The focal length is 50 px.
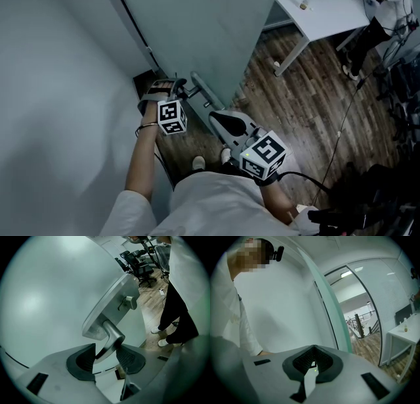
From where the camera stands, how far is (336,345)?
820mm

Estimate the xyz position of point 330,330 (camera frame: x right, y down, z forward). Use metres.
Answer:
(0.279, 0.178, 0.888)

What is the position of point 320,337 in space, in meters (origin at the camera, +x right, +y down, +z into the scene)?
(0.107, 0.333, 0.988)

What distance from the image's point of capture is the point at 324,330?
3.096ft

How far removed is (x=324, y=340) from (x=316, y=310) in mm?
631

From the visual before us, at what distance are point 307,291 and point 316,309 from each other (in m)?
0.541

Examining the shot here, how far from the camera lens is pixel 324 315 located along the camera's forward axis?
0.941 meters

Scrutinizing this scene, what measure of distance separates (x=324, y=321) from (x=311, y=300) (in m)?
0.567

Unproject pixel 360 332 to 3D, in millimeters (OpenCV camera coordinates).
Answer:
(2062, 563, 1782)

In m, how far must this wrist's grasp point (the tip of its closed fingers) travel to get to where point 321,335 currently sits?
0.914

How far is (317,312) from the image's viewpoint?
3.294 ft

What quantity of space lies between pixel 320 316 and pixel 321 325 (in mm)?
191

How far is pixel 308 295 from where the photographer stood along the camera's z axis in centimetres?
110.9

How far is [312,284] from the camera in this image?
1044 millimetres

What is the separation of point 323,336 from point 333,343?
0.790 feet

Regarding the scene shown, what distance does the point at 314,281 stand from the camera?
101.7 centimetres

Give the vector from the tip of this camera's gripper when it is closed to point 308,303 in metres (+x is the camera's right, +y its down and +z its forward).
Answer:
(-0.145, -0.451, 0.991)

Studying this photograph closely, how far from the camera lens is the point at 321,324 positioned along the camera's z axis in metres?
0.967

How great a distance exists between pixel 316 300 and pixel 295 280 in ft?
2.596

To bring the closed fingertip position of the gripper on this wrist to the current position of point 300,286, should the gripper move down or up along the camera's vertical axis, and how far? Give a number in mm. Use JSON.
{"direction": "up", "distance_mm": 907}

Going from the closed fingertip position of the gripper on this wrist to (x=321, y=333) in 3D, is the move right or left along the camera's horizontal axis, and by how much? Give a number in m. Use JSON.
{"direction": "right", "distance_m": 0.138}

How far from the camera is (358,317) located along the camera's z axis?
1.794 m
